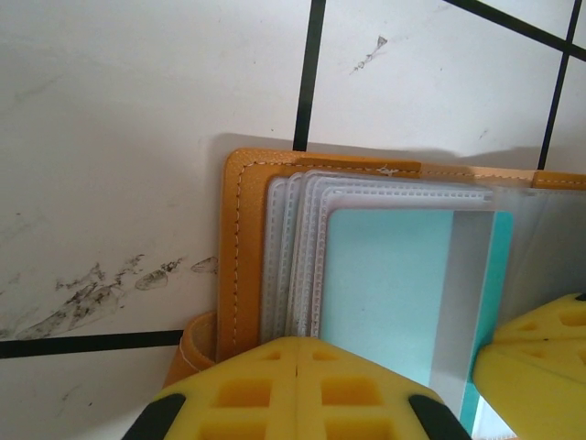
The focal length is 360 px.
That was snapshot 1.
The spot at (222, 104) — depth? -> approx. 8.4 cm
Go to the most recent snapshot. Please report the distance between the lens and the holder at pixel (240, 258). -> approx. 8.6 cm
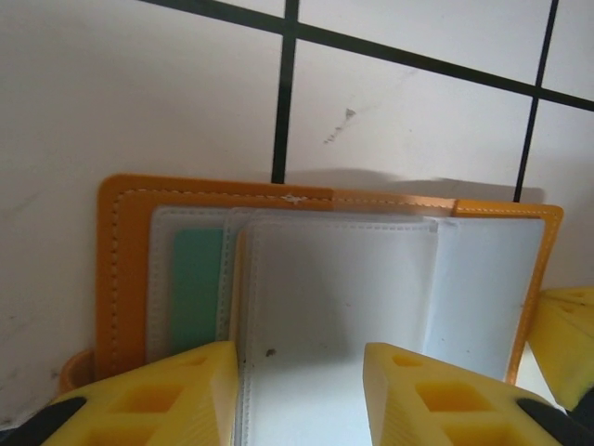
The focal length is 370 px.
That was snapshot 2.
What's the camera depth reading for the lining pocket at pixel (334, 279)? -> approx. 10.0 cm
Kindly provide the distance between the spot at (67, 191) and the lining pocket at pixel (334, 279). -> approx. 6.7 cm
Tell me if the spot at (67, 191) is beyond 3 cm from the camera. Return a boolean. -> true
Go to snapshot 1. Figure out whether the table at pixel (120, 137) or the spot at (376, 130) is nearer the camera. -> the table at pixel (120, 137)
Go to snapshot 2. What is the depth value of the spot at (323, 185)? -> approx. 10.4 cm
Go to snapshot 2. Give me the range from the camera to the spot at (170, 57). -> approx. 8.2 cm
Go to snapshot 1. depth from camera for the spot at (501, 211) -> approx. 10.4 cm
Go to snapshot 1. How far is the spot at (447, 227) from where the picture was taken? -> approx. 10.0 cm
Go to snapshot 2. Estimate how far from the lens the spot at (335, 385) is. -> approx. 10.7 cm
